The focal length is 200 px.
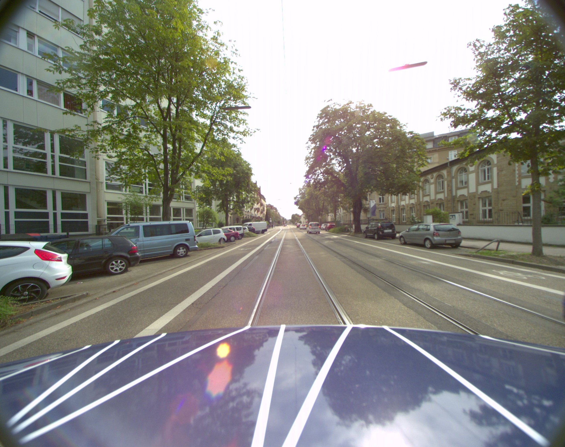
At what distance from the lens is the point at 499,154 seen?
23.4ft

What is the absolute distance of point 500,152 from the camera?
23.8 feet

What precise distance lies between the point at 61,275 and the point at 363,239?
770 inches

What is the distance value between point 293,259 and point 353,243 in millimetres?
8381

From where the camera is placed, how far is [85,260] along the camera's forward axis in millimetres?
6492

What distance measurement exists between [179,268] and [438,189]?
2985cm

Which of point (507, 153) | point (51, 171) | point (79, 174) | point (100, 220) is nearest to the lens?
point (507, 153)

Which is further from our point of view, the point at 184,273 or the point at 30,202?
the point at 30,202

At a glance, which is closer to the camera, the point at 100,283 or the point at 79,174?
the point at 100,283

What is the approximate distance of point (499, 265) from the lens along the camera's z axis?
23.9 ft

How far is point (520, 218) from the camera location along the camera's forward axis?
16.7 m

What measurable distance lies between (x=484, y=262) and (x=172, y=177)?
17.0m

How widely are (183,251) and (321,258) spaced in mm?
7167

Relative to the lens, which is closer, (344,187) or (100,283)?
(100,283)

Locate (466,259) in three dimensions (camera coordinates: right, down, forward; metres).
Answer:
(8.01, 1.48, 8.69)

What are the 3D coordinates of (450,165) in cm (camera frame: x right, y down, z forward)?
(1905, -681, 2263)

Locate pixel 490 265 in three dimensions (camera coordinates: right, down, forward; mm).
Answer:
(7500, 1459, 7208)

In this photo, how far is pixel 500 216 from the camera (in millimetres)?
17534

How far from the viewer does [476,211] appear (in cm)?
1980

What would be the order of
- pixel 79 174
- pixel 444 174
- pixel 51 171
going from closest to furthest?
pixel 51 171
pixel 79 174
pixel 444 174

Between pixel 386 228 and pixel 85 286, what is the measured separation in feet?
61.7

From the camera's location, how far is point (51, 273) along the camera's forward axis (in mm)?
4597

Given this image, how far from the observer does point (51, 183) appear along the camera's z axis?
41.0ft
